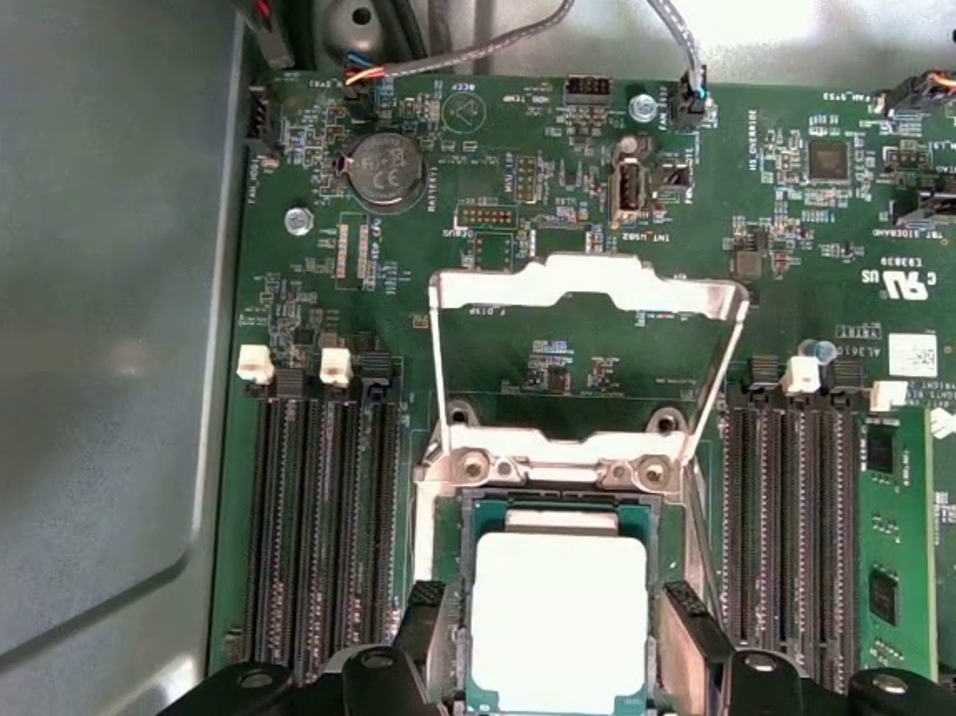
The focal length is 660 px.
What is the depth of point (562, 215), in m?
0.183
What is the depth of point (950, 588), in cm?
17.1
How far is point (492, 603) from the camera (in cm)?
16.4
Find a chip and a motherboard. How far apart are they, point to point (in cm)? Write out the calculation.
Chip: pixel (883, 588), depth ≈ 15.5 cm
Motherboard: pixel (865, 452), depth ≈ 16.7 cm
Difference across the image ≈ 3.0 cm
Depth difference = 16.7 − 15.5 = 1.2 cm
Total distance = √(difference across the image² + depth difference²) = √(3.0² + 1.2²) = 3.2 cm
